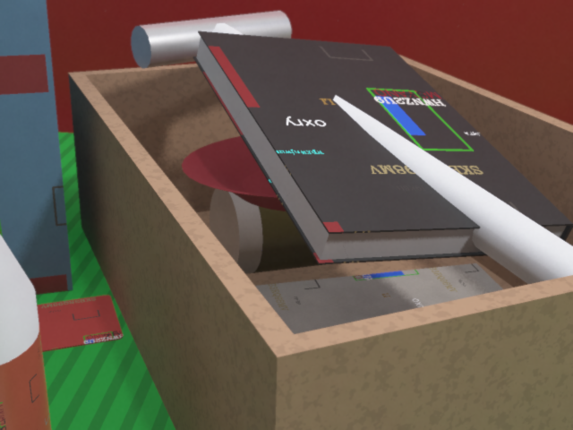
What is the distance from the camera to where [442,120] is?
0.46 meters

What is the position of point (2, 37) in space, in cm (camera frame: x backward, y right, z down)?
(-44.5, -15.9, -10.0)

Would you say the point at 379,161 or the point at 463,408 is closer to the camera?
the point at 463,408

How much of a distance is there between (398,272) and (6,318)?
295 millimetres

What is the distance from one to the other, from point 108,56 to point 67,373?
19.50 inches

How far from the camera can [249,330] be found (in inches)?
10.44

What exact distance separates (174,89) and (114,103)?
0.04 meters

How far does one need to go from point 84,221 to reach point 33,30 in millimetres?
178

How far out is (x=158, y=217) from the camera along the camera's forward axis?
1.195 ft

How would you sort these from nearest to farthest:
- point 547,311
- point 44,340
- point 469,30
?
point 547,311, point 44,340, point 469,30

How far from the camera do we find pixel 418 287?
1.652 feet

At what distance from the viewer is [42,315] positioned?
1.602ft

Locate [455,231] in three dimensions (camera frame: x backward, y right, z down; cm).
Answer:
(-36.7, 7.8, 0.8)

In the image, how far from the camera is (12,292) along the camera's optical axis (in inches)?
11.22

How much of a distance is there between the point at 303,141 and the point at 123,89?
0.22 m

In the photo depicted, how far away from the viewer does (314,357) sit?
25.0cm

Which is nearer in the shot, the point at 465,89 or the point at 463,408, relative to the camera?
the point at 463,408

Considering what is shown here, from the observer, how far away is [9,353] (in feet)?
0.94

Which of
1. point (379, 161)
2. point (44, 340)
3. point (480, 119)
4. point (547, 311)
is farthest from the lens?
point (480, 119)

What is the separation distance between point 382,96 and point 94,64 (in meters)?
0.48

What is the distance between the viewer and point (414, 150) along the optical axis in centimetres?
40.7

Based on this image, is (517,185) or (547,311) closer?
(547,311)

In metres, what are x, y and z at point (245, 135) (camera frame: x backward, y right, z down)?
(-0.420, -0.022, -0.042)
